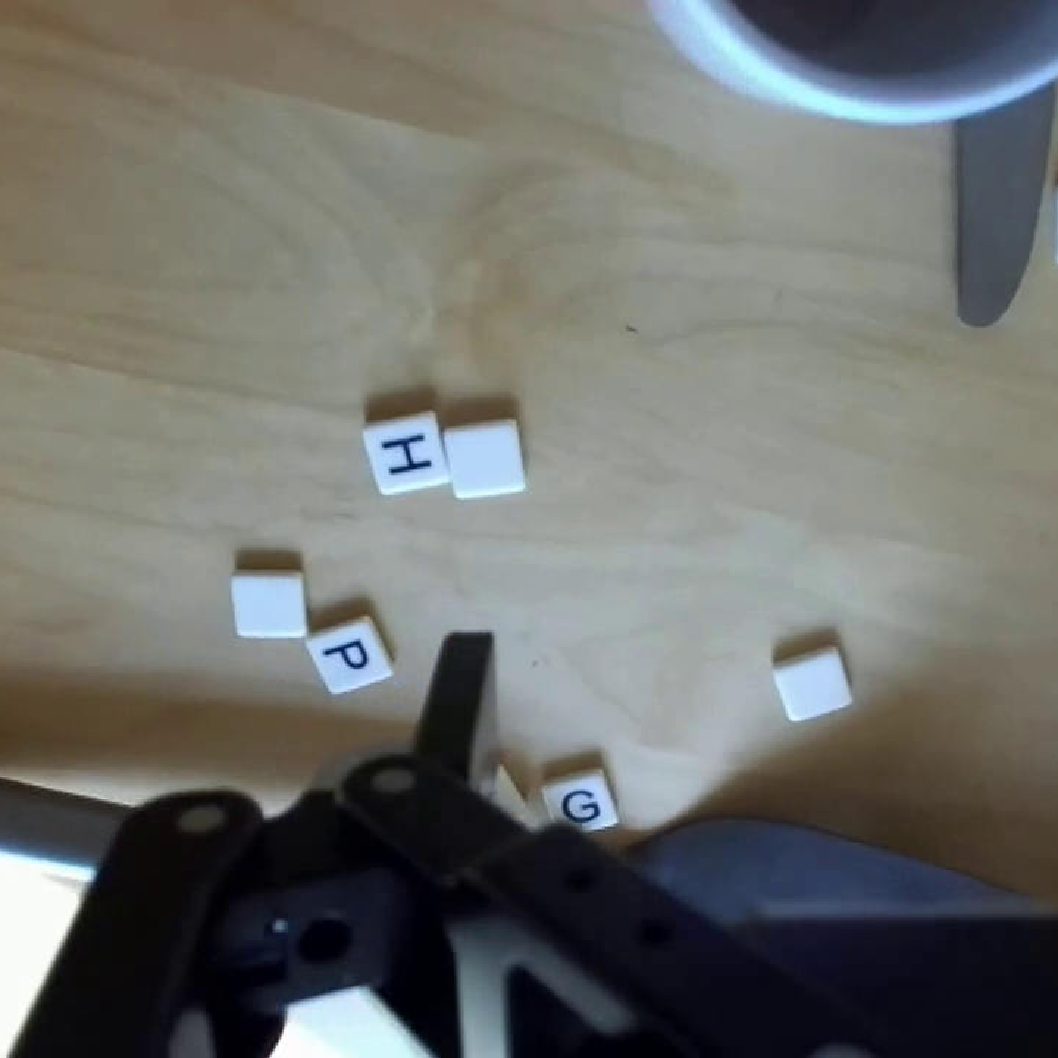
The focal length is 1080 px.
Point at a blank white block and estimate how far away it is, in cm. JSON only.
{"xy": [481, 445], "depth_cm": 27.3}
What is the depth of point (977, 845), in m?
0.33
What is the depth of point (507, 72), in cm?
24.1
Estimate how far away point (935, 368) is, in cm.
26.7
